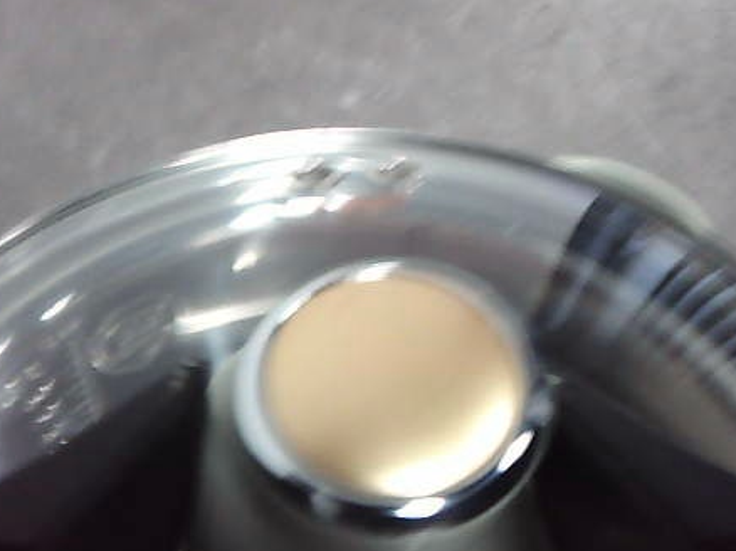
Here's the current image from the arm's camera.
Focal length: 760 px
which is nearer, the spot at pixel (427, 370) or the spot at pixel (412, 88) the spot at pixel (427, 370)
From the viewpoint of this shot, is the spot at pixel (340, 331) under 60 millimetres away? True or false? false
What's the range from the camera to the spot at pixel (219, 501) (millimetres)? about 122 millimetres
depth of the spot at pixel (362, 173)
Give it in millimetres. about 222 millimetres
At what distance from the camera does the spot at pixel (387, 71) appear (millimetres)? about 506 millimetres
